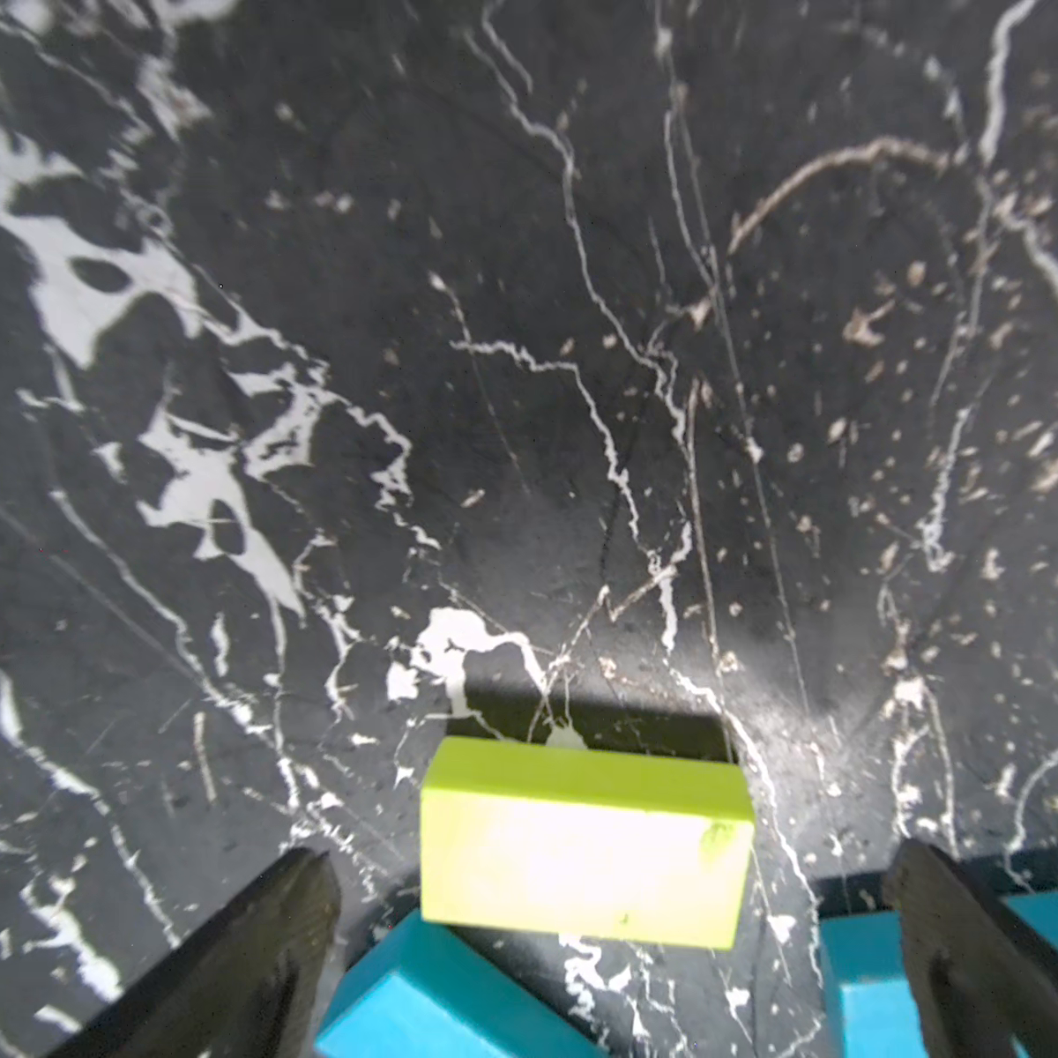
**Question:** I need the length of the lime green block.
(1) 30 millimeters
(2) 15 millimeters
(3) 60 millimeters
(4) 119 millimeters
**Answer:** 3

